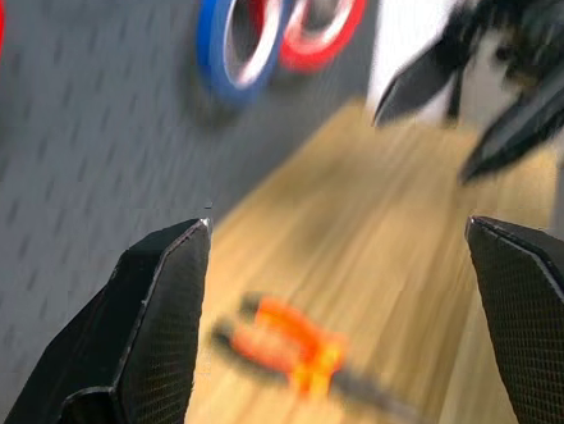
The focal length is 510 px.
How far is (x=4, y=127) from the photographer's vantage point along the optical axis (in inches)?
9.50

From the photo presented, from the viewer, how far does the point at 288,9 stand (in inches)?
15.17

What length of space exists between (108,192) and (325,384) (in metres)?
0.189

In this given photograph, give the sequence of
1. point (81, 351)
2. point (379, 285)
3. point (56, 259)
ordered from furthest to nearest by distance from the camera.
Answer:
point (379, 285) > point (56, 259) > point (81, 351)

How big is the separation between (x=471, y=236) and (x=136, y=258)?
6.9 centimetres

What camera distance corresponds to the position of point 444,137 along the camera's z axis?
0.637m

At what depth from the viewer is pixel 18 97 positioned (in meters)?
0.242

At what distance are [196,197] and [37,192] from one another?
0.159m

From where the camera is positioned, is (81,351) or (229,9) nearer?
(81,351)

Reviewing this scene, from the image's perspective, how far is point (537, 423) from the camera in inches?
2.99

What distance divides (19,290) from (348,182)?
1.137ft

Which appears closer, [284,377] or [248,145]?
[284,377]

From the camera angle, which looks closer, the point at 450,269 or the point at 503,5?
the point at 503,5

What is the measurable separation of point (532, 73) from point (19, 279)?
29.9 centimetres

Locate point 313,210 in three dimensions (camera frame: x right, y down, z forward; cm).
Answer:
(3.2, -0.2, 50.0)

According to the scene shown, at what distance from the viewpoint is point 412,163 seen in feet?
1.914

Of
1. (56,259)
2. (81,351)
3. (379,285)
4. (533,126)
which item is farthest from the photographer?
(379,285)

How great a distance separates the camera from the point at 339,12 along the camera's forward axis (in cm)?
47.0

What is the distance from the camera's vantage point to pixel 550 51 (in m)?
0.246

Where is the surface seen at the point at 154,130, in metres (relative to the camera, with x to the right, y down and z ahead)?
(-0.087, -0.056, 0.341)

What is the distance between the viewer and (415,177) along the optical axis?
0.557 metres

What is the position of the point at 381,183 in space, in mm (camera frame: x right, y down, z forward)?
(108, -31, 544)

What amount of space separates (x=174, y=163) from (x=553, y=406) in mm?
332
